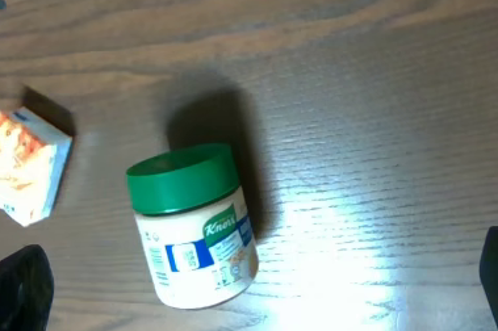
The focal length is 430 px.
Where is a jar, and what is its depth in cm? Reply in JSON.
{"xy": [184, 187], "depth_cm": 23.1}
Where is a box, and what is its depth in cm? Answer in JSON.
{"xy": [29, 145], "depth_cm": 29.5}
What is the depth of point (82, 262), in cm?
34.1
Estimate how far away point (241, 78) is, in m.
0.273
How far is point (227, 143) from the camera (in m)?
0.285
